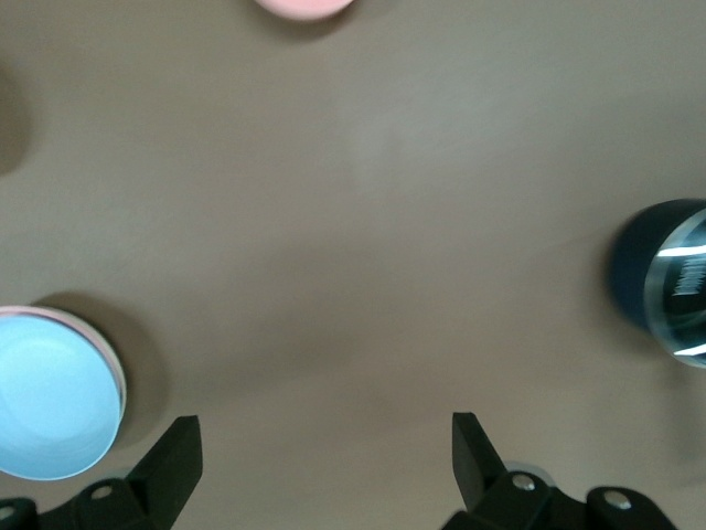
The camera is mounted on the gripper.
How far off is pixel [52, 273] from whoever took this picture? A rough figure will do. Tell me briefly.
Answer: Maybe 49 centimetres.
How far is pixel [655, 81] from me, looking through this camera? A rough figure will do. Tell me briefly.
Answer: Depth: 46 centimetres.
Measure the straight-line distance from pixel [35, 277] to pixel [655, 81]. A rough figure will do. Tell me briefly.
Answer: ~73 centimetres
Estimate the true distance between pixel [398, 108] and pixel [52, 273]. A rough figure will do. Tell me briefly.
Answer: About 44 centimetres, straight-line.
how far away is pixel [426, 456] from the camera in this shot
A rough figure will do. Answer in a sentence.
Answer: That's 52 centimetres.
